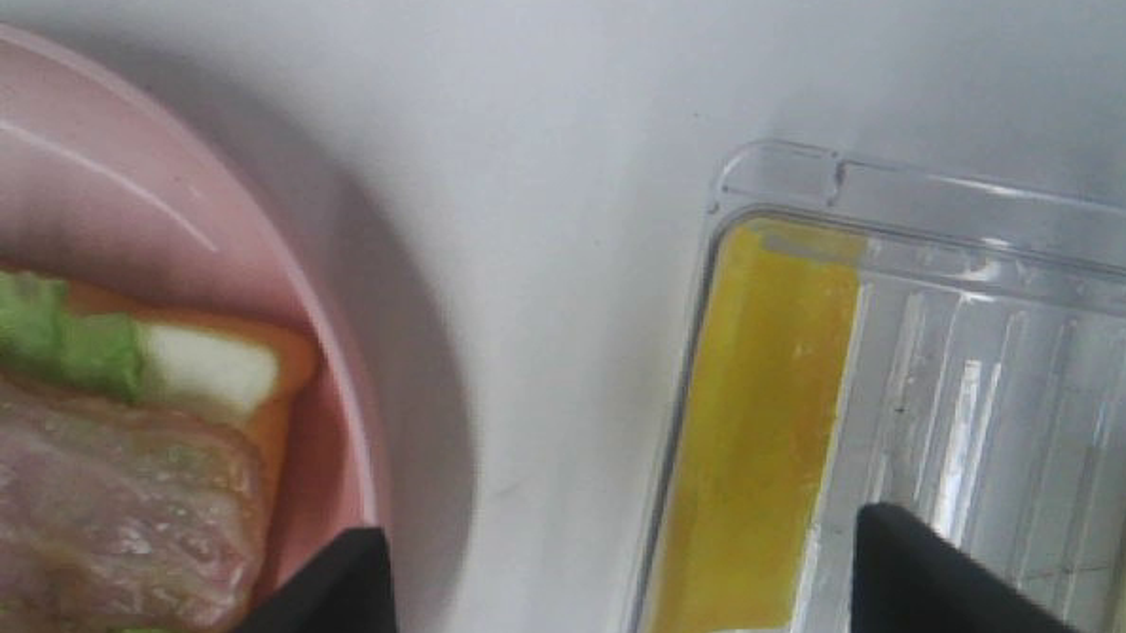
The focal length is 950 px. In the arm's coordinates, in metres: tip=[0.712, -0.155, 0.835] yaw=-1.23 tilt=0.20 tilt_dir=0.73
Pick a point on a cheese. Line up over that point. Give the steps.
Cheese: at (753, 448)
Spot straight below the gripper: (630, 400)
Gap right in the image ≈ 0.026 m
Gap up in the image ≈ -0.007 m
Image right, in the arm's axes = (cos(yaw), sin(yaw)) = (cos(-1.23), sin(-1.23)) = (0.334, -0.942)
Image up, in the arm's axes = (-sin(yaw), cos(yaw)) = (0.942, 0.334)
Move = gap right * image right + gap up * image up = 0.026 * (0.334, -0.942) + (-0.007) * (0.942, 0.334) = (0.002, -0.027) m
Goal = tip + move = (0.712, -0.155) + (0.002, -0.027) = (0.714, -0.182) m
Distance to move = sqrt(0.002^2 + (-0.027)^2) = 0.027 m
Lined up before the move (within 0.02 m)? 0.027 >= 0.02, so no
